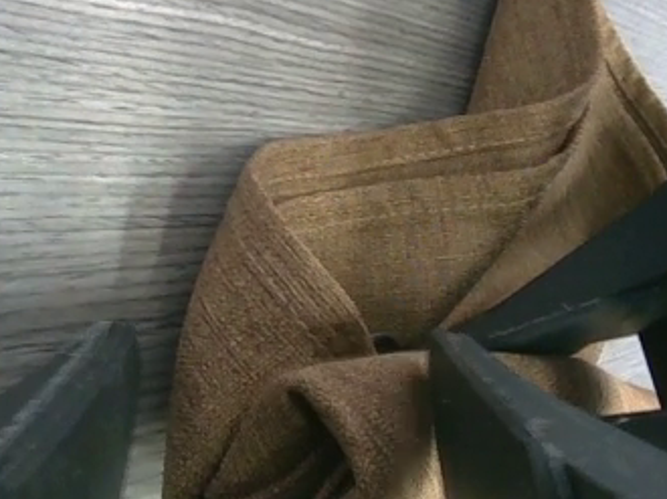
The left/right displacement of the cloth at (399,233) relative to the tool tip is 2.8 cm to the right.
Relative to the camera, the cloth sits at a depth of 19.3 cm.
